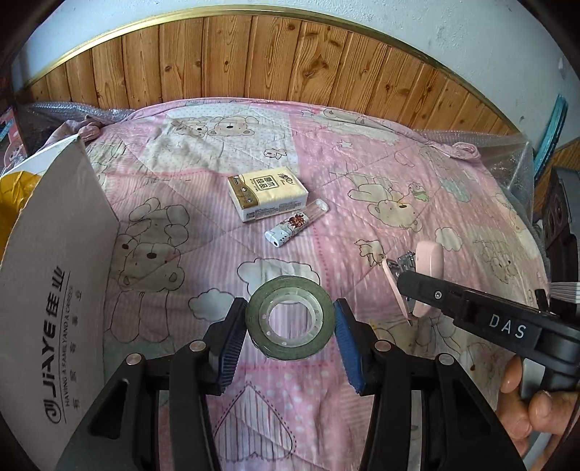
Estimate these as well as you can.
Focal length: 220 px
Q: Report the vector from the camera to the tape as three numbers in cm, with axes x right, y down, z forward.
A: (0.6, 2.5, 12.5)
